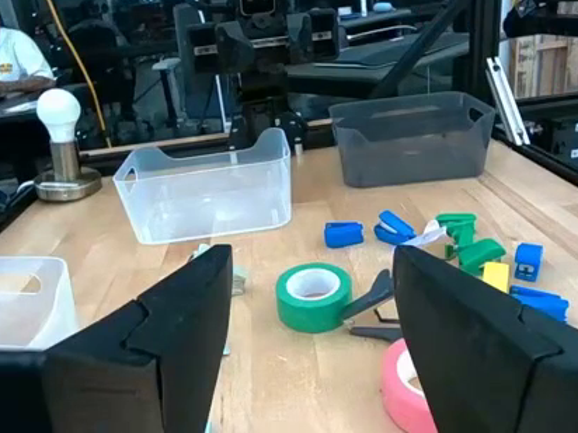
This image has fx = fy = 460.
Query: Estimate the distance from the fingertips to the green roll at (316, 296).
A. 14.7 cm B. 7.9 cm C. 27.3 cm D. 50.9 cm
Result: C.
